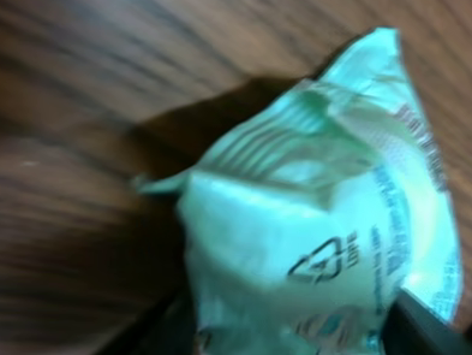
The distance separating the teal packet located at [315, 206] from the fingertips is three centimetres.
